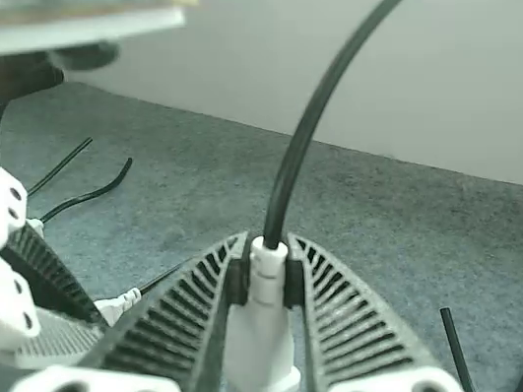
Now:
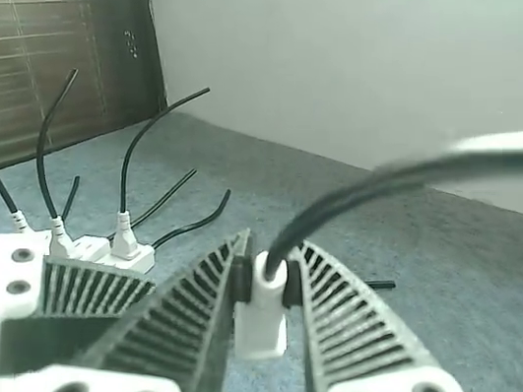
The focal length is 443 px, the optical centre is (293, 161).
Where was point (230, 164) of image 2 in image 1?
[132, 133]
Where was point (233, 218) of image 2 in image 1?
[135, 185]
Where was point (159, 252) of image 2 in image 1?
[49, 226]
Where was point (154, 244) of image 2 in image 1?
[43, 218]
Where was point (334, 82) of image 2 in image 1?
[240, 44]
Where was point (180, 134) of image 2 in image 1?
[76, 104]
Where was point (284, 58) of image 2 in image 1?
[187, 20]
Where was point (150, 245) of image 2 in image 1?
[38, 219]
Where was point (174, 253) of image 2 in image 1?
[67, 226]
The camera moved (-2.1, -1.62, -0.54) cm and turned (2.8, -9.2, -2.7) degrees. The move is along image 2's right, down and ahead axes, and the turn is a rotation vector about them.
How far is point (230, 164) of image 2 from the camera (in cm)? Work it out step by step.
Same point in image 1: (132, 133)
Lens distortion: small
Without the rotation = (132, 133) rotated by (-2.8, 9.2, 2.7) degrees = (210, 150)
Parallax in x = 210 - 230 = -20 px
Pixels from centre = 210 - 293 = -83 px
Depth = (focal length × move right - pixels from centre × move ahead) / parallax = (443 × (-2.1) - (-83) × (-0.54)) / (-20) = (-930.3 - 44.82) / (-20) = -975.12 / (-20) = 48.8 cm
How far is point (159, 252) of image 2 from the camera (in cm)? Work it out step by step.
Same point in image 1: (49, 226)
Lens distortion: small
Without the rotation = (49, 226) rotated by (-2.8, 9.2, 2.7) degrees = (130, 234)
Parallax in x = 130 - 159 = -29 px
Pixels from centre = 130 - 293 = -163 px
Depth = (focal length × move right - pixels from centre × move ahead) / parallax = (443 × (-2.1) - (-163) × (-0.54)) / (-29) = (-930.3 - 88.02) / (-29) = -1018.32 / (-29) = 35.1 cm
